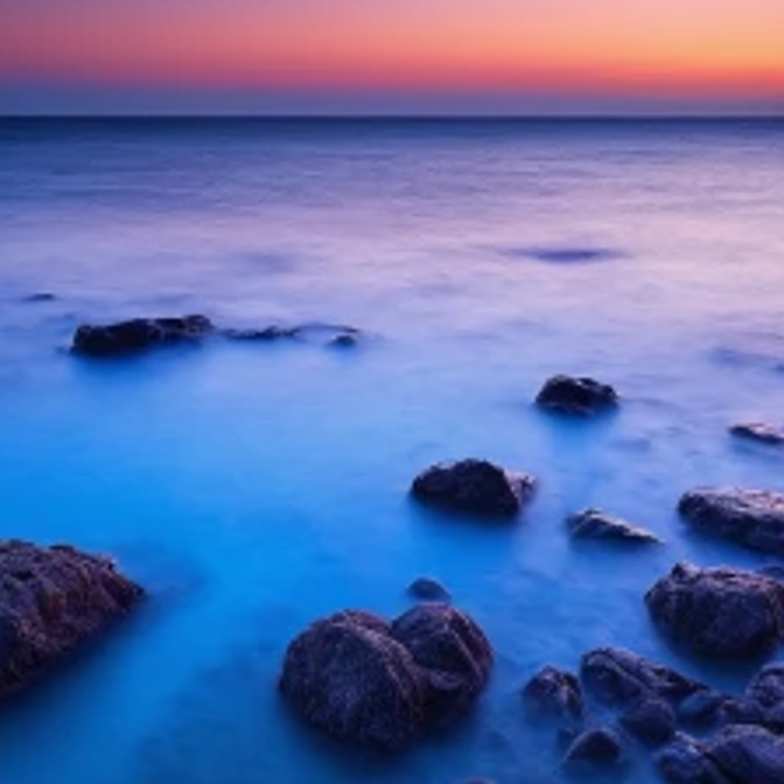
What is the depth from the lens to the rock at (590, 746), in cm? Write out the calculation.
Edges: (566, 750), (622, 750)
Actual span across the view ≈ 28.5 cm
Apparent span = 622 − 566 = 56 px
Focal length ≈ 1060 px
Depth = focal length × actual span / apparent span = 1060 × 28.5 / 56 = 539.5 cm
